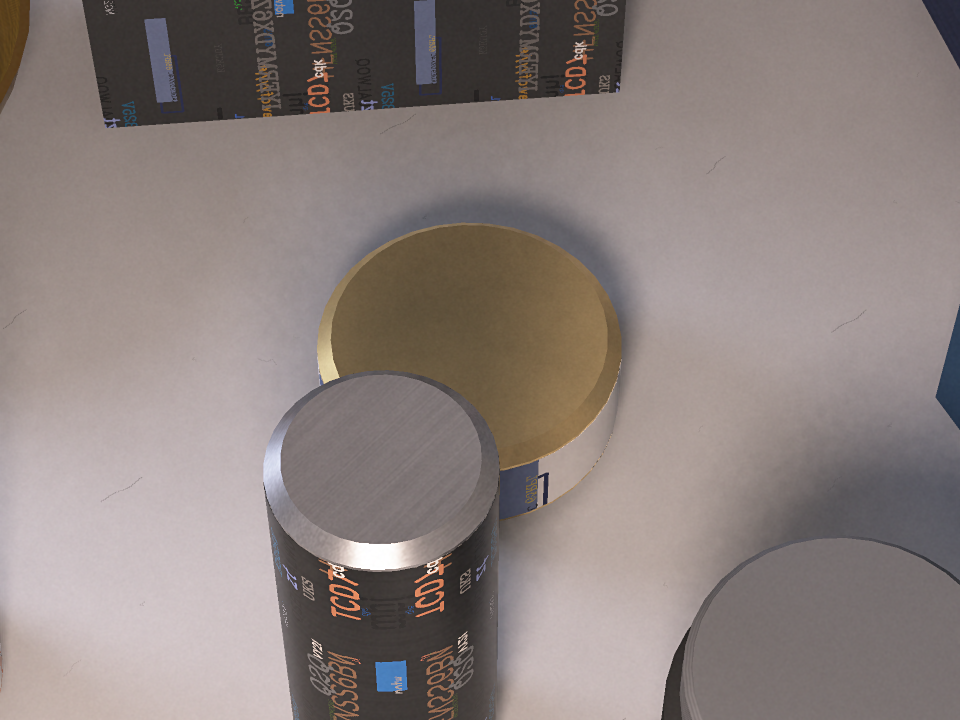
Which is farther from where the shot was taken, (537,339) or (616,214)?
(616,214)

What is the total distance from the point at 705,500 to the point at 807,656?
14.8 cm

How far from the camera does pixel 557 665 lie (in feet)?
2.28

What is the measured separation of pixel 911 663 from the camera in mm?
579

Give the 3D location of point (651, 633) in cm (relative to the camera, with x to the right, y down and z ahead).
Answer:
(4.7, 7.4, 70.1)

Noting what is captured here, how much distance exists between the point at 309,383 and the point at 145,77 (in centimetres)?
11.3

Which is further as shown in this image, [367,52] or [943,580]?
[367,52]

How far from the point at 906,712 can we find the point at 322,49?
30.6cm

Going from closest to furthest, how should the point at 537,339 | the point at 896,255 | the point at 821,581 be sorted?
the point at 821,581 → the point at 537,339 → the point at 896,255

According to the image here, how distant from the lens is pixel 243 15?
766mm

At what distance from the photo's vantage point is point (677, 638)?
700 millimetres

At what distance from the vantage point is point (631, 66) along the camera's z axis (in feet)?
2.68

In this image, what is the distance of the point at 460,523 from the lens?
566mm

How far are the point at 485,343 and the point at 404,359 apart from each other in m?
0.02

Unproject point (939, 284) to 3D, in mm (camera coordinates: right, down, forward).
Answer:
(137, -23, 769)

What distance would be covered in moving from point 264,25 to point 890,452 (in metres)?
0.22

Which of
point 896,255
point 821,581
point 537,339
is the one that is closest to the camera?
point 821,581

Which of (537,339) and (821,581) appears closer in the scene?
(821,581)

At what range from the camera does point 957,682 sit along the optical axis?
576 mm

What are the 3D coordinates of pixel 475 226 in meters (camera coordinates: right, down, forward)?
(-0.001, -0.038, 0.737)

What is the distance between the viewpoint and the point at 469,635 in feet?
1.98

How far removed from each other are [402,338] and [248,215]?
9.3 centimetres

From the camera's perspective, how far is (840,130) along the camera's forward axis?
2.635 ft
